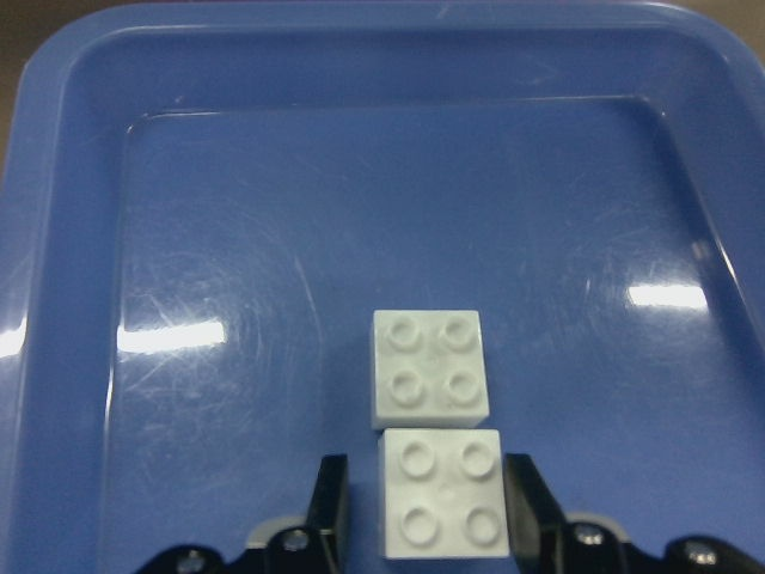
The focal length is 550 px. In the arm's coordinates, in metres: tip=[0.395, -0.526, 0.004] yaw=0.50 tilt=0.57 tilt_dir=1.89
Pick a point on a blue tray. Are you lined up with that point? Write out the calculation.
Blue tray: pixel (240, 178)
Spot straight below the gripper: (427, 491)
Error right in the picture ~ -0.064 m
Error up in the picture ~ 0.109 m
Picture right, in the arm's axes = (cos(yaw), sin(yaw)) = (cos(0.50), sin(0.50)) = (0.878, 0.479)
Picture up, in the arm's axes = (-sin(yaw), cos(yaw)) = (-0.479, 0.878)
Move = error right * picture right + error up * picture up = -0.064 * (0.878, 0.479) + 0.109 * (-0.479, 0.878) = (-0.108, 0.065) m
New position = tip + move = (0.395, -0.526) + (-0.108, 0.065) = (0.287, -0.461) m
Distance to move = sqrt((-0.108)**2 + 0.065**2) = 0.126 m
Lined up (within 0.02 m)? 0.126 >= 0.02, so no
